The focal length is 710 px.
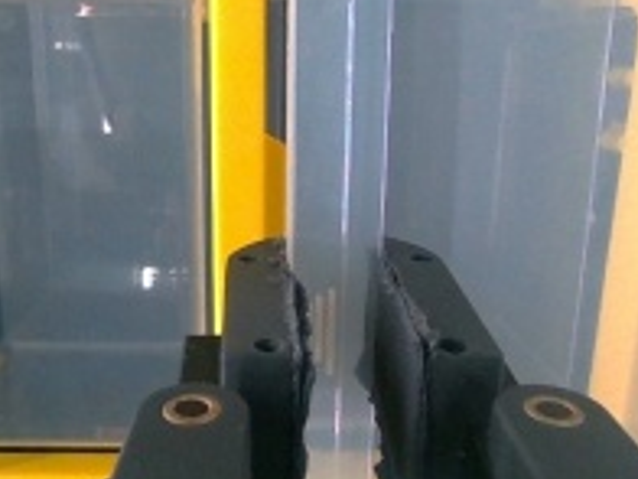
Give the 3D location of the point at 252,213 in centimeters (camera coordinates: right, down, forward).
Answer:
(-1.5, -0.6, 15.8)

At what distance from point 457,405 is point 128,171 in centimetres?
11.3

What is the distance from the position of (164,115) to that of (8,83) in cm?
3.7

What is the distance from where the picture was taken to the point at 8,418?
0.573 ft

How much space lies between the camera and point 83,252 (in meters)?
0.173

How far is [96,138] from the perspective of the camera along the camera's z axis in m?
0.163

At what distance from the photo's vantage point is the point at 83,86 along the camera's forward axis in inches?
6.26

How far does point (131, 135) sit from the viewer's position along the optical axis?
0.162 m

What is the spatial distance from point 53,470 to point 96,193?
0.069 metres

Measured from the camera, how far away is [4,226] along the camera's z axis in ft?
0.557

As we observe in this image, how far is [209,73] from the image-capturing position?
15.7cm

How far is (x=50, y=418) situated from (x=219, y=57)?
0.100 m

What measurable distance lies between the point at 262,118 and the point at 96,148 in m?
0.042

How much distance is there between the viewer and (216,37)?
149 mm

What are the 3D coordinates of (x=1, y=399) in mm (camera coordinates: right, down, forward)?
(-83, 42, 178)

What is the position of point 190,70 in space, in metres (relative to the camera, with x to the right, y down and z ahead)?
(-0.029, -0.037, 0.156)

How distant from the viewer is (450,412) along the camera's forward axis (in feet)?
0.249

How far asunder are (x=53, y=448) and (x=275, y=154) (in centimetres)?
9.4
